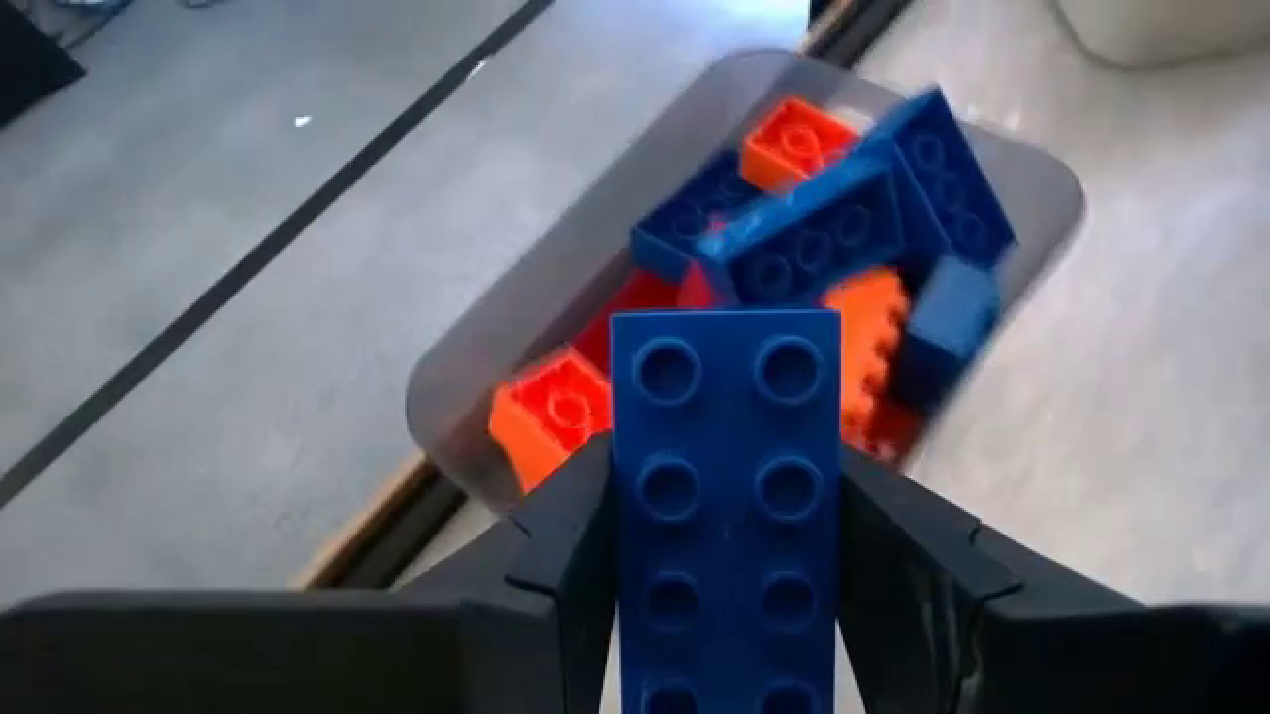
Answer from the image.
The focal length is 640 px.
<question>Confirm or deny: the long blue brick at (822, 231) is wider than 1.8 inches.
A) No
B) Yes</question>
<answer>A</answer>
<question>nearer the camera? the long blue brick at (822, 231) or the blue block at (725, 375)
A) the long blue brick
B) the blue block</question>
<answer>B</answer>
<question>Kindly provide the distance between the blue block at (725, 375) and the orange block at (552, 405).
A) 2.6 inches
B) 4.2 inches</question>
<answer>B</answer>
